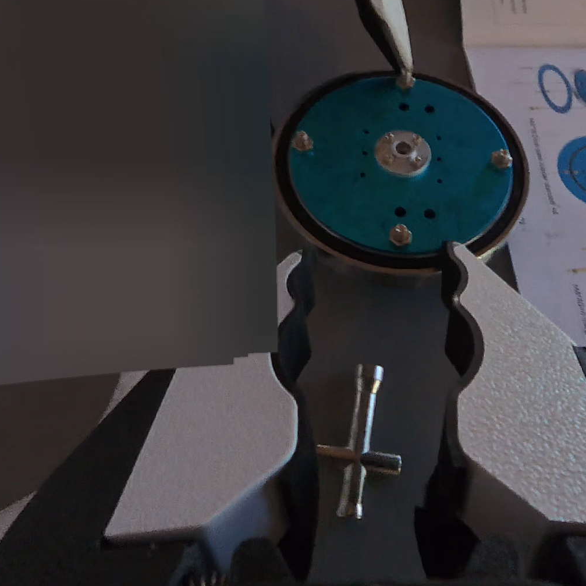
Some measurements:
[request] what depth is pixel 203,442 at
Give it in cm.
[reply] I'd estimate 7.9 cm.
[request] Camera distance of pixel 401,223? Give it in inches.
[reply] It's about 6.1 in away.
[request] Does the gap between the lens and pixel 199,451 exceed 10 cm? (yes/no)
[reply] No
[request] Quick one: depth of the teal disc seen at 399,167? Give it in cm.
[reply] Roughly 16.2 cm.
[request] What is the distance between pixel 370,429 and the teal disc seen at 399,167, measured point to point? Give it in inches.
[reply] That's roughly 3.5 in.
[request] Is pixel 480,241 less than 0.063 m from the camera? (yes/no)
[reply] No
